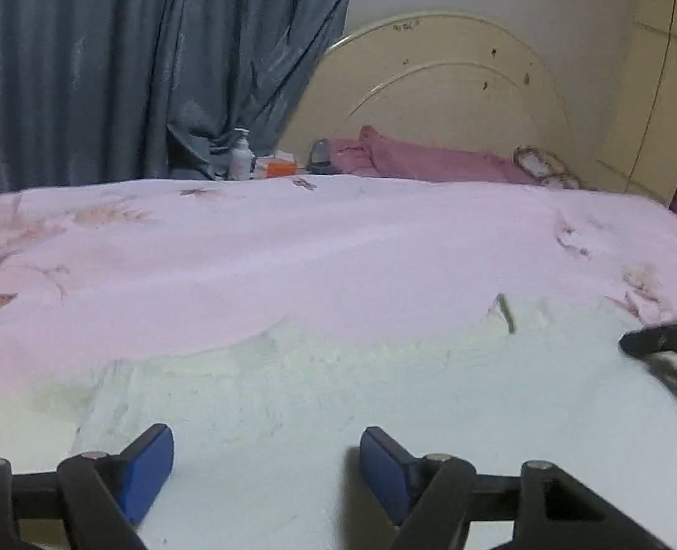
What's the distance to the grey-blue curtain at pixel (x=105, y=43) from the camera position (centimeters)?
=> I'd estimate 105.3 centimeters.
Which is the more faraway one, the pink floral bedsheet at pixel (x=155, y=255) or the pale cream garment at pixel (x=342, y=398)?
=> Farther: the pink floral bedsheet
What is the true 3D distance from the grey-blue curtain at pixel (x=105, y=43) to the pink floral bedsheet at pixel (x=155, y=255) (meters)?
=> Just about 1.158 meters.
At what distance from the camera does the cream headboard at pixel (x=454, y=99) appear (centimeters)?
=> 176.9 centimeters.
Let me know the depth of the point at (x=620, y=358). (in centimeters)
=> It's about 27.8 centimeters away.
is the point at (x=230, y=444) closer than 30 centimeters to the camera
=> Yes
